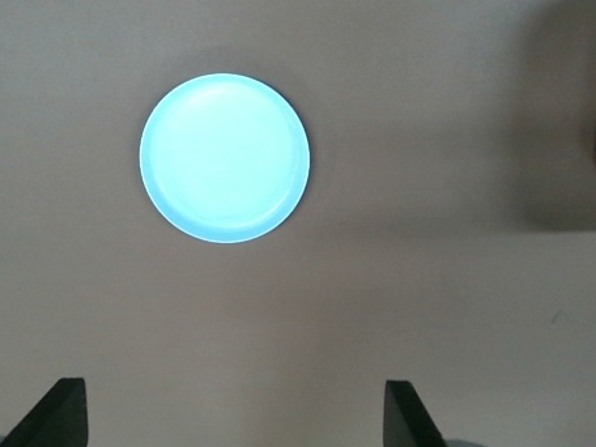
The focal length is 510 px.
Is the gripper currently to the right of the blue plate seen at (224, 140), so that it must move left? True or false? True.
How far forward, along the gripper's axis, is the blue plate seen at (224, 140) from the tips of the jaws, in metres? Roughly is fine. Approximately 0.41 metres.
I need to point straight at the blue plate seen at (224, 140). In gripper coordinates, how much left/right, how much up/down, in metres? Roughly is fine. Left 0.04 metres / up 0.11 metres.
